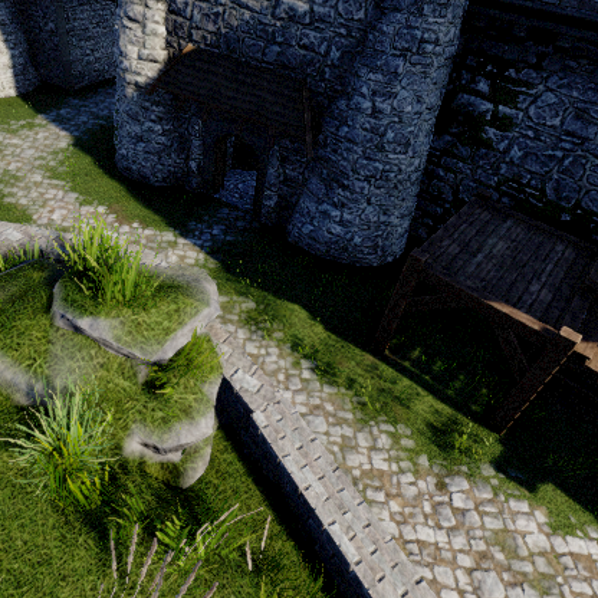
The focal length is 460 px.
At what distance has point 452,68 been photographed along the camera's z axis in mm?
12253

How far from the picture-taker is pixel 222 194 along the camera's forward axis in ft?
56.3

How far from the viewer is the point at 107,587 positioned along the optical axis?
4031 millimetres

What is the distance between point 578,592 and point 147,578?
8401mm

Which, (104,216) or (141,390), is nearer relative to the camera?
(141,390)

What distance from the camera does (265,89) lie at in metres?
13.0

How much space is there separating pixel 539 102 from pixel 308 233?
7020 mm

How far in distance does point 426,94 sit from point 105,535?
37.5ft

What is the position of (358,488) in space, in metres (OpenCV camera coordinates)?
(1.09, 3.64, 9.98)

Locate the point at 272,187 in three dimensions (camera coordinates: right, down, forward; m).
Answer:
(-0.95, -3.86, 15.28)

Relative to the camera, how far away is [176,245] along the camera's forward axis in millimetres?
14548

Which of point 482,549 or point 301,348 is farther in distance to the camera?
point 301,348

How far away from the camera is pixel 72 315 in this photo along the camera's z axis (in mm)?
4787

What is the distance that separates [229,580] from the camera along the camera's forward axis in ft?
14.5

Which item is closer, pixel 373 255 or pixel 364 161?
pixel 364 161

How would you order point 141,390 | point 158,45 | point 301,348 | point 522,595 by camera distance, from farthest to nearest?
1. point 158,45
2. point 301,348
3. point 522,595
4. point 141,390

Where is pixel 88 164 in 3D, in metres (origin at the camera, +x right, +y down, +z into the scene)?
(-8.54, -5.47, 17.11)

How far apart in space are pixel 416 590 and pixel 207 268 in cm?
1086

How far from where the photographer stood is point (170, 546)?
170 inches

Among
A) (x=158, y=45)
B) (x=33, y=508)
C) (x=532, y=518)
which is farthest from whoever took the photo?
(x=158, y=45)

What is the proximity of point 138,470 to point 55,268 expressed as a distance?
2805 millimetres

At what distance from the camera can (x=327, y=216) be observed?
14.2m

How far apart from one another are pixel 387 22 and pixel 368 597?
446 inches
